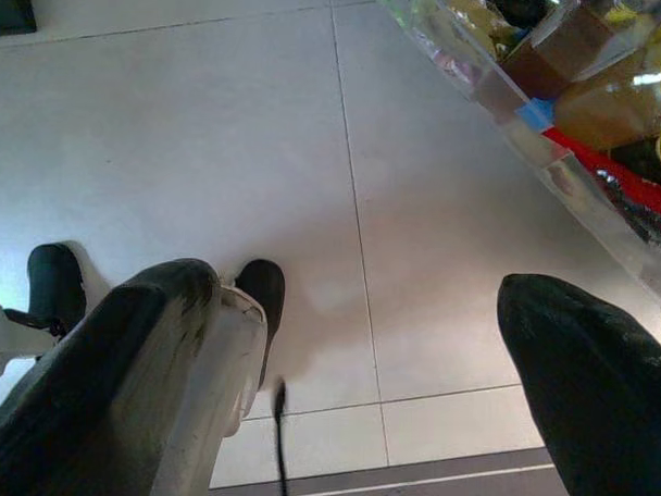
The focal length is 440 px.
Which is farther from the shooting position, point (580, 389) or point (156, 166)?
point (156, 166)

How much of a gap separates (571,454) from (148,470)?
0.073 meters

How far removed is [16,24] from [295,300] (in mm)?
539

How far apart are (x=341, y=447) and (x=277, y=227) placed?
0.352 m

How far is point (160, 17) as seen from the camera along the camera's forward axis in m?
0.612

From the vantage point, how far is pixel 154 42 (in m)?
0.614

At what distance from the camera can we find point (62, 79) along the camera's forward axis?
615 mm

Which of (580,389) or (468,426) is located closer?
(580,389)

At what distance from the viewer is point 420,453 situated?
0.678 meters

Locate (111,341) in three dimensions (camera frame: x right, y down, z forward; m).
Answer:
(-0.032, 0.013, 0.064)

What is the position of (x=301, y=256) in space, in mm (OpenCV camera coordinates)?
(-42, 12, 644)

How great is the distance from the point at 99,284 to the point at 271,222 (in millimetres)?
271

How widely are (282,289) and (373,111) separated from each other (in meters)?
0.286

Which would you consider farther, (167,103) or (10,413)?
(167,103)

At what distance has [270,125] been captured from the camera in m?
0.625

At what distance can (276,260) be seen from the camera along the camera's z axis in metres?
0.645

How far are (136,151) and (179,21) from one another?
19.2 centimetres

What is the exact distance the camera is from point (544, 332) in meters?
0.081

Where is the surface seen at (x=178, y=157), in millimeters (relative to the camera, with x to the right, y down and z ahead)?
(-217, -130, 629)

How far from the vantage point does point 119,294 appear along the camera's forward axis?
2.89 inches

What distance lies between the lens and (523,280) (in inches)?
3.58
